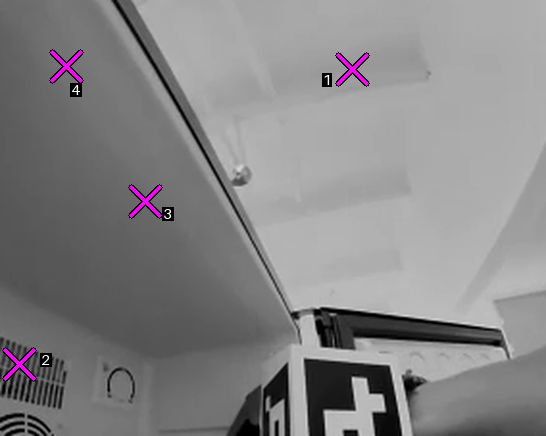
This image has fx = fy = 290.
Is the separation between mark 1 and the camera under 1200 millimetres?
No.

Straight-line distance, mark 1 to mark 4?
2619 millimetres.

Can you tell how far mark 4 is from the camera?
105 millimetres.

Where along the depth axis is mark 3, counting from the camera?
164 millimetres.

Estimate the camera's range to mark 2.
179 millimetres.

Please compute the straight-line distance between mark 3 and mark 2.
194 millimetres.

